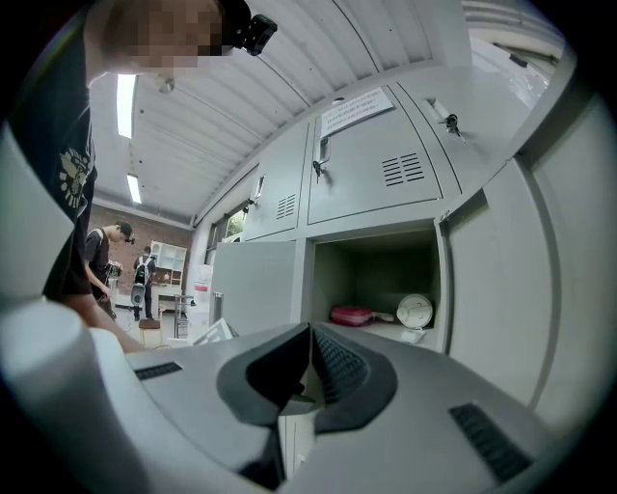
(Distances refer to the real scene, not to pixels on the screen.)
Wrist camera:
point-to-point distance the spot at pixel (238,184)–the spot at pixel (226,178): 50.0 centimetres.
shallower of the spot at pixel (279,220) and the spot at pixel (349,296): The spot at pixel (279,220).
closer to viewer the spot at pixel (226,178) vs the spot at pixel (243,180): The spot at pixel (243,180).
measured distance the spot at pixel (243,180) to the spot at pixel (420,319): 239.1 centimetres.
